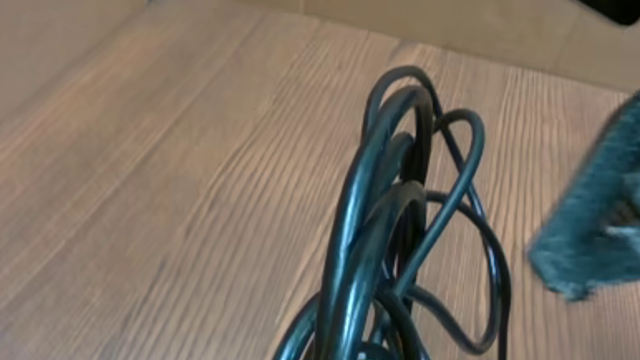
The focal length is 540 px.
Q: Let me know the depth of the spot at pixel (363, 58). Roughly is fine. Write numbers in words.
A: seven hundred seventy-two millimetres
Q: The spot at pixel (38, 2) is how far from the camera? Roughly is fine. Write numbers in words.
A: six hundred twenty millimetres
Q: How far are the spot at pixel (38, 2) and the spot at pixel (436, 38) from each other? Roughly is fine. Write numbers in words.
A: five hundred twenty-five millimetres
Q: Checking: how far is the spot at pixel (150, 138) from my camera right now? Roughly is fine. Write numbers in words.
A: six hundred nine millimetres
